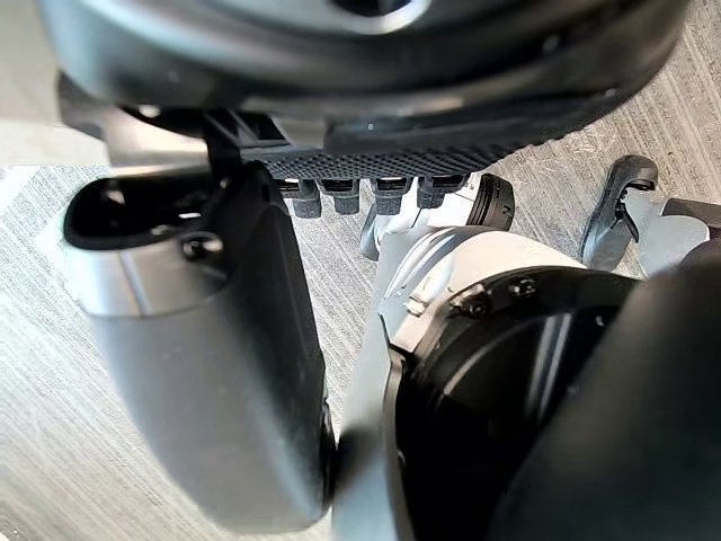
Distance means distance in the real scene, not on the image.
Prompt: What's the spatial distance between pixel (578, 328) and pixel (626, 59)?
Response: The distance is about 5.7 cm.

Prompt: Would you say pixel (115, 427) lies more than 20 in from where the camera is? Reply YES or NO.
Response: YES

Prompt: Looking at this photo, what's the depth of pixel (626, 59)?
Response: Roughly 4.5 cm.

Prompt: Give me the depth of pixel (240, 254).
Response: 4.8 cm, roughly.

